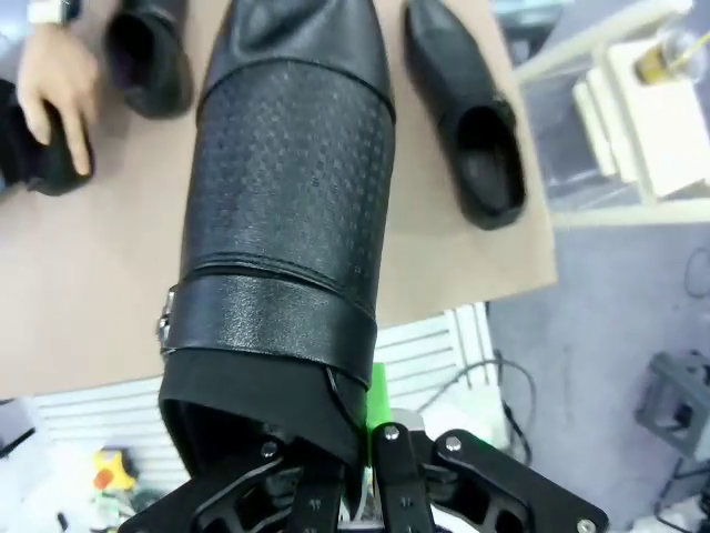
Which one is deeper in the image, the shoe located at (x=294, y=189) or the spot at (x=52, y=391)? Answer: the spot at (x=52, y=391)
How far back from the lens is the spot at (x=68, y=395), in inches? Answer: roughly 27.7 inches
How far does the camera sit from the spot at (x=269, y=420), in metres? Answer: roughly 0.092 metres
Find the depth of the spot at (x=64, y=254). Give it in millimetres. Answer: roughly 481 millimetres
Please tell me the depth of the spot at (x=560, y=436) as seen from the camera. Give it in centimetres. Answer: roughly 144.7 centimetres
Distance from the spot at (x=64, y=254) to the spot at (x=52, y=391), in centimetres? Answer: roughly 25.8 centimetres
